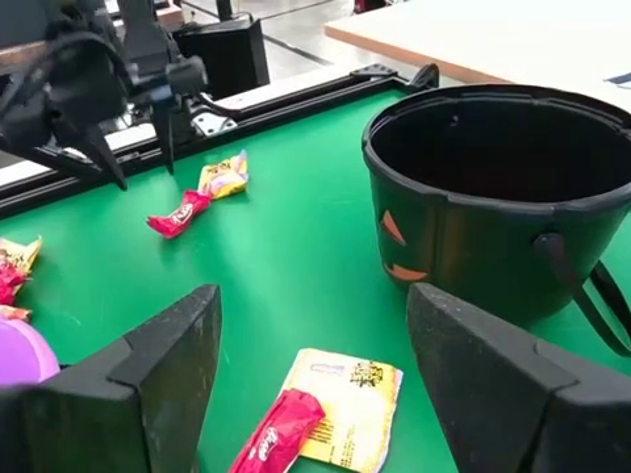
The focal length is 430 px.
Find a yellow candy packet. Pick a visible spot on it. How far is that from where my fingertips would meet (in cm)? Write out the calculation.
Where the fingertips would meet: pixel (315, 306), depth ≈ 10.9 cm
Yellow candy packet: pixel (225, 176), depth ≈ 53.3 cm
Forward = object depth - fingertip depth = 53.3 - 10.9 = 42.4 cm
Right of the fingertips ≈ -7.2 cm
Down from the fingertips ≈ -9.0 cm
Distance = √(forward² + right² + down²) = √(42.4² + (-7.2)² + (-9.0)²) = 43.9 cm
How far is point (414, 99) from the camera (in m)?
0.350
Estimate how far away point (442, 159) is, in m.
0.378
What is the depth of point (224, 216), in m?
0.500
